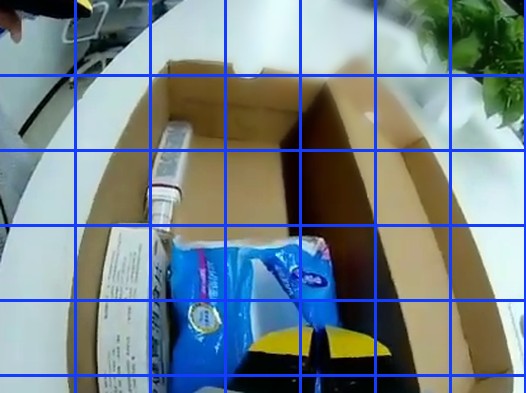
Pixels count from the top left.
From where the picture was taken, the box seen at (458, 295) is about 19.5 cm away.
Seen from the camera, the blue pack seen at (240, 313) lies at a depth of 12.7 cm.
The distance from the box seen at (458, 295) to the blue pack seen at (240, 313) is 21.4 cm.
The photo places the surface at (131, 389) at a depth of 8.9 cm.
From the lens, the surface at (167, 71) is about 21.1 cm away.
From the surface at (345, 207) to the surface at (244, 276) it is 8.2 cm.
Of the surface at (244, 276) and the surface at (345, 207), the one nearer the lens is the surface at (244, 276).
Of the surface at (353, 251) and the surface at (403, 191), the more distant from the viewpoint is the surface at (403, 191).
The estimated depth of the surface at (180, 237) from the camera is 20.6 cm.
